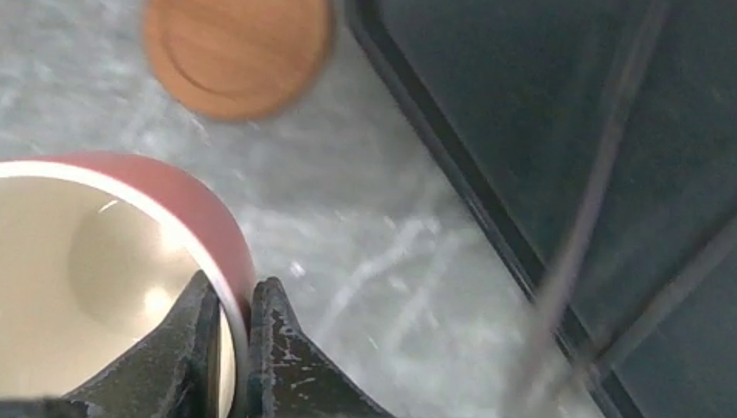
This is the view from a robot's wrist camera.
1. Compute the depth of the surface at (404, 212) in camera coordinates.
31.5 cm
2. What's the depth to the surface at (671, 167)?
31.0 cm
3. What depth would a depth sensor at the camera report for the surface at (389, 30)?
30.7 cm
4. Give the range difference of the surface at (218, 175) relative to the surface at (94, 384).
23.4 cm
